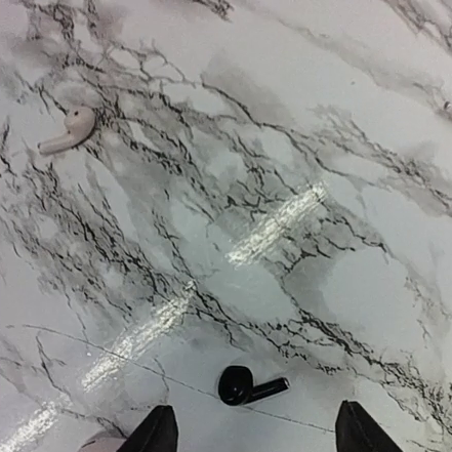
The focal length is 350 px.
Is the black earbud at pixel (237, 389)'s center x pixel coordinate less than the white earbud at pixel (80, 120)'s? No.
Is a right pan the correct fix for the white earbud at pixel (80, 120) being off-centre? No.
